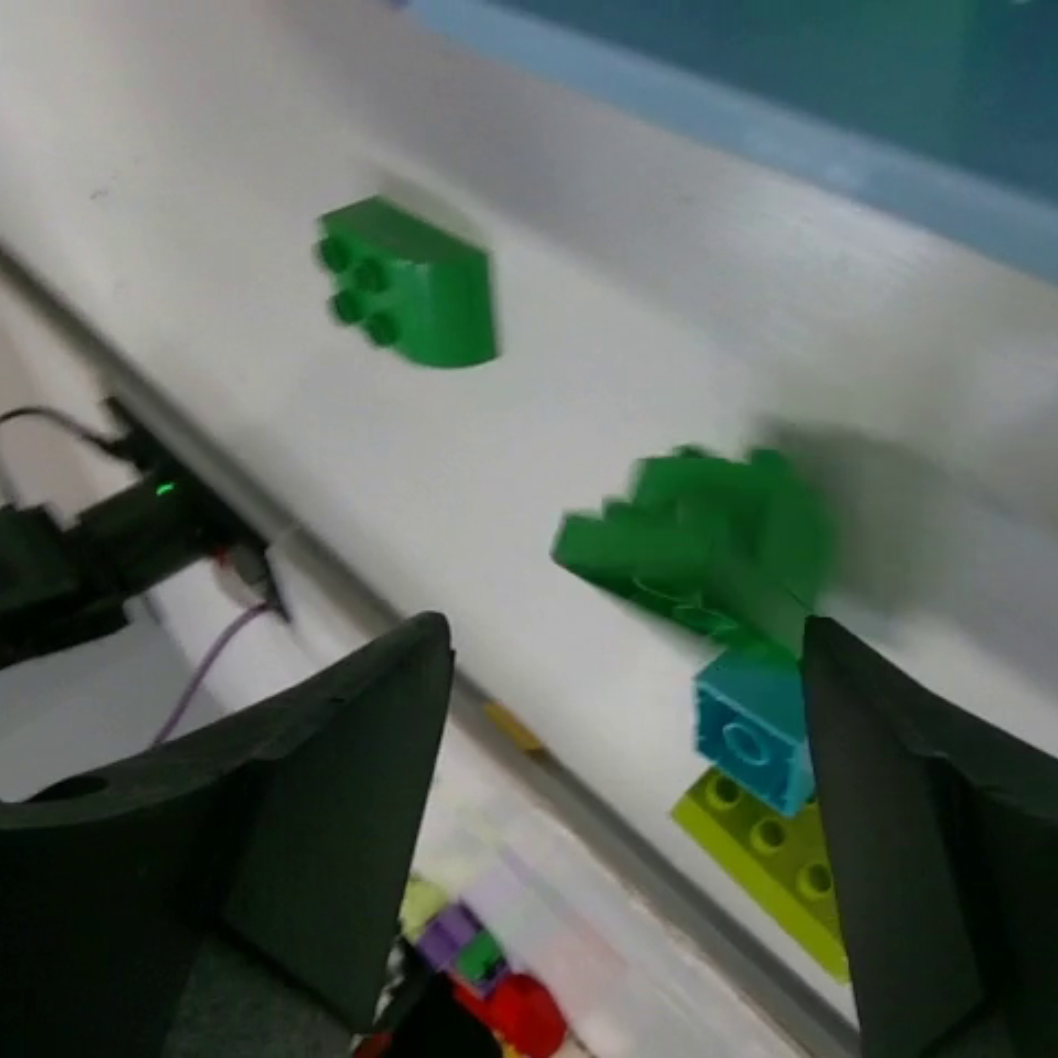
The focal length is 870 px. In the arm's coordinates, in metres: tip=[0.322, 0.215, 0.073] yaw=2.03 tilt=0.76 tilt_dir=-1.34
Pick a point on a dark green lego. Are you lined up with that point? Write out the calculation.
Dark green lego: pixel (717, 545)
Spot straight below the gripper: (669, 597)
Error right in the image ≈ 0.004 m
Error up in the image ≈ 0.009 m
Image right, in the arm's axes = (cos(yaw), sin(yaw)) = (cos(2.03), sin(2.03)) = (-0.443, 0.896)
Image up, in the arm's axes = (-sin(yaw), cos(yaw)) = (-0.896, -0.443)
Move = error right * image right + error up * image up = 0.004 * (-0.443, 0.896) + 0.009 * (-0.896, -0.443) = (-0.010, 0.000) m
Goal = tip + move = (0.322, 0.215) + (-0.010, 0.000) = (0.312, 0.215) m
Length of the move = sqrt((-0.010)^2 + 0.000^2) = 0.010 m
Lined up (within 0.02 m)? 0.010 < 0.02, so yes
